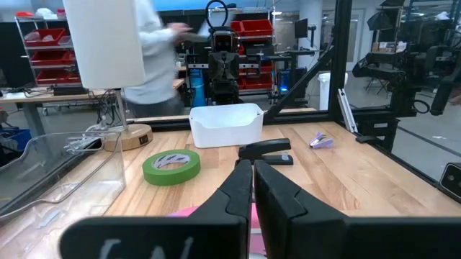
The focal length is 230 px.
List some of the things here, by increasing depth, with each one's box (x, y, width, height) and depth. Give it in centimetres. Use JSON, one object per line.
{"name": "green tape roll", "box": [143, 150, 57, 36], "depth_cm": 45.4}
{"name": "clear plastic container", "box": [0, 132, 126, 127], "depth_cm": 49.2}
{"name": "black stapler", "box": [236, 138, 57, 27], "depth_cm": 52.2}
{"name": "white table lamp", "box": [63, 0, 89, 150], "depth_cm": 53.4}
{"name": "purple tape dispenser", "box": [310, 132, 24, 17], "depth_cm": 58.9}
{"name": "white trash can", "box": [318, 73, 30, 37], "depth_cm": 80.7}
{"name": "red plastic bin", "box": [242, 19, 31, 18], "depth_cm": 428.3}
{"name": "red plastic bin", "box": [31, 50, 42, 15], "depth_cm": 431.9}
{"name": "red plastic bin", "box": [24, 29, 42, 18], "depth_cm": 433.6}
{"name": "red plastic bin", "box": [37, 70, 31, 14], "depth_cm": 437.7}
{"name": "red plastic bin", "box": [65, 72, 16, 11], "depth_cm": 438.7}

